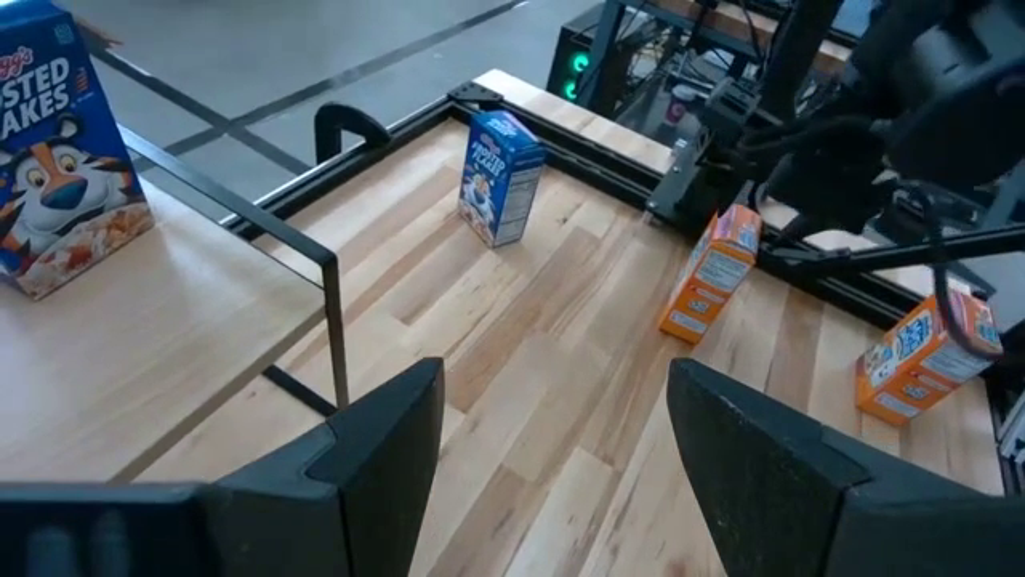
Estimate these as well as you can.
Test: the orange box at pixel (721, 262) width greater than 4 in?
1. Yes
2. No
2
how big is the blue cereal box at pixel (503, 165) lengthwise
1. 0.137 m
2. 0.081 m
1
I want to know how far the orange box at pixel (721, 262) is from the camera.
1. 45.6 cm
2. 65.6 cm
1
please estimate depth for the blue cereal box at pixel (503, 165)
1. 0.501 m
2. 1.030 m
1
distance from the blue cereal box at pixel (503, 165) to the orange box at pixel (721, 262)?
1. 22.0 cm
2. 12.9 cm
1
